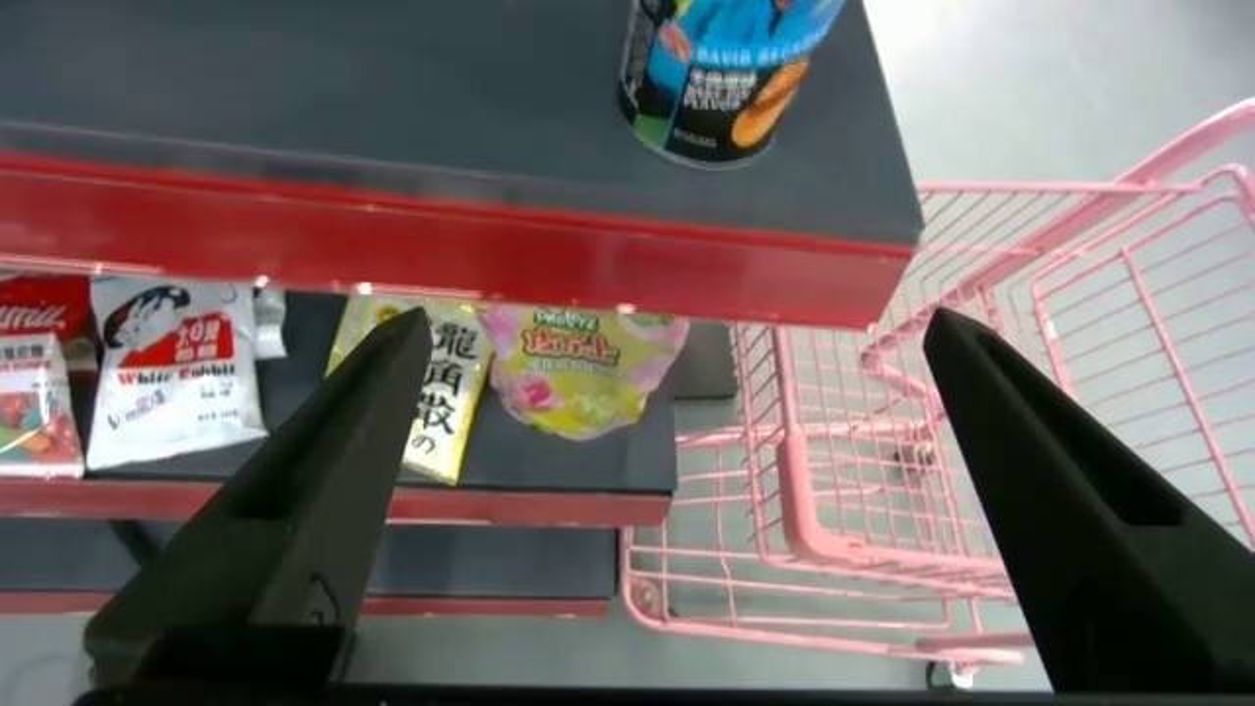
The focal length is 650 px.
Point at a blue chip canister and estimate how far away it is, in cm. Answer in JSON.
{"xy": [716, 51], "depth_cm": 20.4}
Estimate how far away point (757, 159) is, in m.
0.25
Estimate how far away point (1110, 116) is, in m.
1.98
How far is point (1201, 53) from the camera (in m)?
2.19
